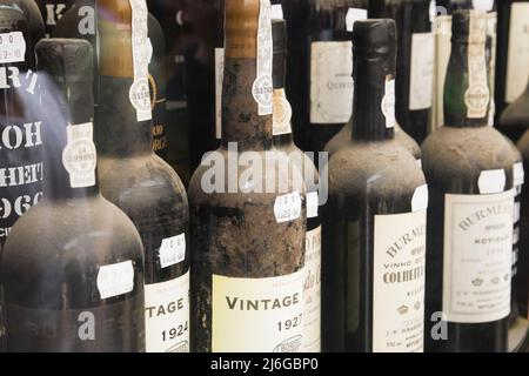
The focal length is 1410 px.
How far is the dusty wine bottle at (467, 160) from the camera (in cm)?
108.0
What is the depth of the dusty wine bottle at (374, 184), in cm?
98.6
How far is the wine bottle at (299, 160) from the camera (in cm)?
97.2
